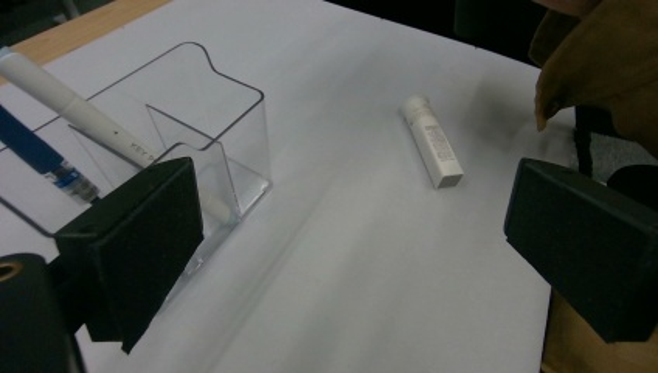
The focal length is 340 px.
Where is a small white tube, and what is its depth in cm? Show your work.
Pixel: (439, 159)
Edges: (419, 147), (444, 135)
Span in pixels = sqrt((444 - 419)^2 + (147 - 135)^2) = 28 px
True span ≈ 2.2 cm
Distance from the camera = focal length * true span / span in pixels = 340 * 2.2 / 28 = 26.7 cm
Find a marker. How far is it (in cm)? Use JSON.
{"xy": [20, 140], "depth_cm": 14.2}
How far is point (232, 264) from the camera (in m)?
0.226
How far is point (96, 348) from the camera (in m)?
0.191
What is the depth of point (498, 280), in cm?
22.8
